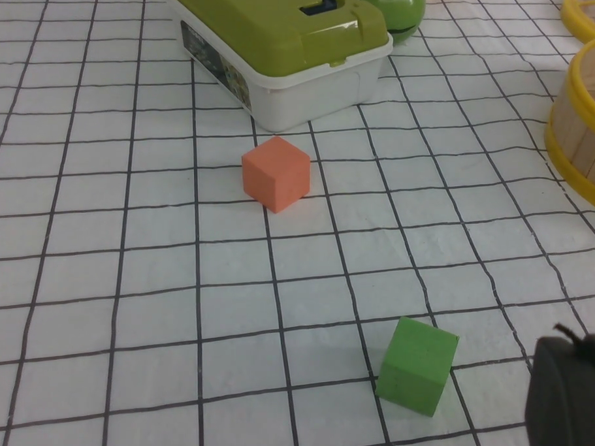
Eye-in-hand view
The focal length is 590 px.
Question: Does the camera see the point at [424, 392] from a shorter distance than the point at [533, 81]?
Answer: Yes

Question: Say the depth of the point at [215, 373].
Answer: 34.6cm

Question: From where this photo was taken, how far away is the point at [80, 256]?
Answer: 41.0cm

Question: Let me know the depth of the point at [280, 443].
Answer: 31.6cm

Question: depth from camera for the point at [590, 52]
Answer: 52.9cm

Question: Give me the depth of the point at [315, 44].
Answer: 46.8cm

